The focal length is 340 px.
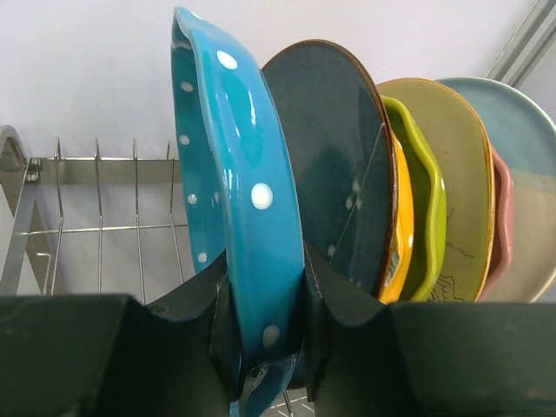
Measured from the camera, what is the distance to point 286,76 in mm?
224

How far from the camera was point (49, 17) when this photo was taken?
220 millimetres

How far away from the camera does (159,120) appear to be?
29.9 cm

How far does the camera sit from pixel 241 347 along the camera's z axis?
102mm

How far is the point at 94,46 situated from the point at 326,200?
0.654 ft

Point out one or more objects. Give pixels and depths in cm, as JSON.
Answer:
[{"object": "dark grey-blue plate", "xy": [339, 166], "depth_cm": 18.1}, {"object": "blue white-dotted plate", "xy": [235, 200], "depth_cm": 9.1}, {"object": "lime green plate", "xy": [430, 200], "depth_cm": 17.8}, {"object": "orange plate", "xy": [401, 235], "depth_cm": 16.2}, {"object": "olive plate", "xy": [465, 156], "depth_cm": 20.3}, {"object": "chrome dish rack", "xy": [96, 200], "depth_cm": 33.4}]

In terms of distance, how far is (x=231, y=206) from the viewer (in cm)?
9.2

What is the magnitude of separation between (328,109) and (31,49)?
0.206 metres

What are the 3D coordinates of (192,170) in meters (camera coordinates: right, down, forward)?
(-0.052, -0.022, 0.204)

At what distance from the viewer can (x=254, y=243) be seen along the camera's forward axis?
0.310 feet

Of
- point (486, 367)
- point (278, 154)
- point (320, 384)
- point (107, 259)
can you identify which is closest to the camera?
point (486, 367)

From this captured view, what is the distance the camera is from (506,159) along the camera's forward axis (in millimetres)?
233

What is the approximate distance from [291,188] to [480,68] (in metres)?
0.435

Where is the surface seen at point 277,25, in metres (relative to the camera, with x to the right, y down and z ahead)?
(-0.001, -0.153, 0.283)

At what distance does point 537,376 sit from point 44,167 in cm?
33.4

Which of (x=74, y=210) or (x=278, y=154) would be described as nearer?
(x=278, y=154)

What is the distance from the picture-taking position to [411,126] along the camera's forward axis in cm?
19.2

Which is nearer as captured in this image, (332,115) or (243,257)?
(243,257)
